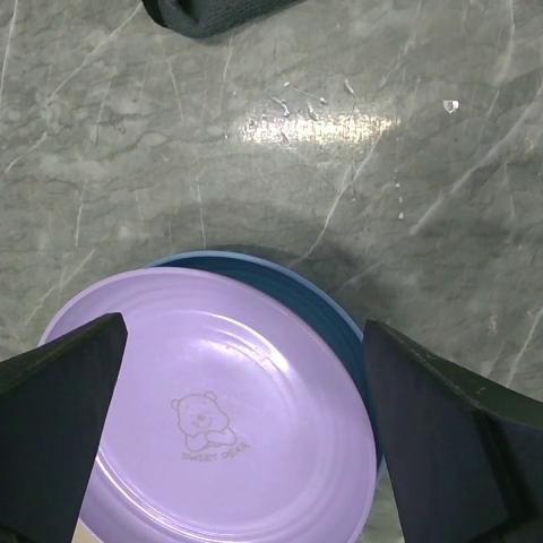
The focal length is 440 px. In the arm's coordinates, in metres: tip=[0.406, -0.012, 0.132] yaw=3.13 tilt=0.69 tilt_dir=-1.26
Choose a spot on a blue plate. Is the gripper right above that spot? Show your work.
Blue plate: at (266, 276)
Where the gripper would land: (295, 269)
Offset right in the image ≈ -0.016 m
Offset up in the image ≈ -0.005 m
Image right, in the arm's axes = (cos(yaw), sin(yaw)) = (cos(3.13), sin(3.13)) = (-1.000, 0.012)
Image up, in the arm's axes = (-sin(yaw), cos(yaw)) = (-0.012, -1.000)
Move = offset right × image right + offset up × image up = -0.016 × (-1.000, 0.012) + (-0.005) × (-0.012, -1.000) = (0.016, 0.005) m
Goal = tip + move = (0.406, -0.012) + (0.016, 0.005) = (0.422, -0.007) m
Distance to move = √(0.016² + 0.005²) = 0.017 m
Lined up (within 0.02 m)? 0.017 < 0.02, so yes
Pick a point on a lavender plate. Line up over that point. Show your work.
Lavender plate: at (238, 434)
Where the gripper would land: (295, 269)
Offset right in the image ≈ -0.029 m
Offset up in the image ≈ -0.097 m
Image right, in the arm's axes = (cos(yaw), sin(yaw)) = (cos(3.13), sin(3.13)) = (-1.000, 0.012)
Image up, in the arm's axes = (-sin(yaw), cos(yaw)) = (-0.012, -1.000)
Move = offset right × image right + offset up × image up = -0.029 × (-1.000, 0.012) + (-0.097) × (-0.012, -1.000) = (0.030, 0.097) m
Goal = tip + move = (0.406, -0.012) + (0.030, 0.097) = (0.436, 0.085) m
Distance to move = √(0.030² + 0.097²) = 0.102 m
Already lined up (within 0.02 m)? 0.102 ≥ 0.02, so no
